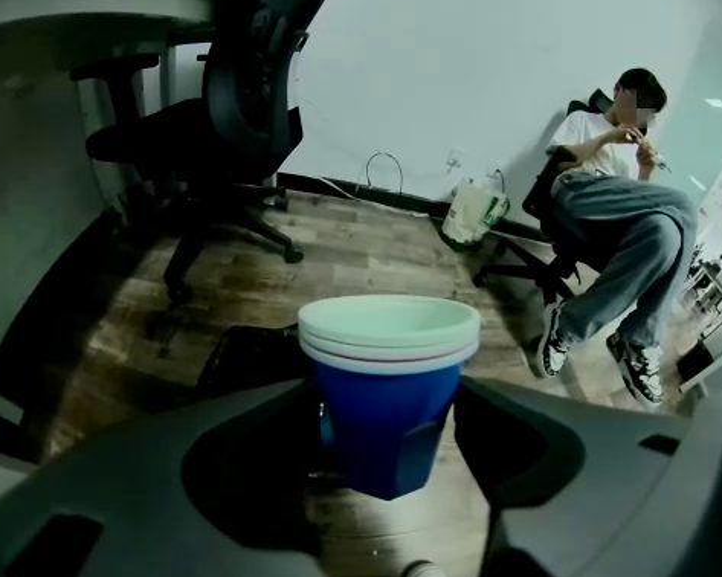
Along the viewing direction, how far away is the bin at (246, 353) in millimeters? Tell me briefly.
Estimated at 346 millimeters.
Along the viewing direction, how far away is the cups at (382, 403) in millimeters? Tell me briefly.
Estimated at 68 millimeters.
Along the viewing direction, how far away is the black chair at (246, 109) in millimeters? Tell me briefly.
Estimated at 418 millimeters.
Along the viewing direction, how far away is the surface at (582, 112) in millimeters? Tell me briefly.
Estimated at 562 millimeters.
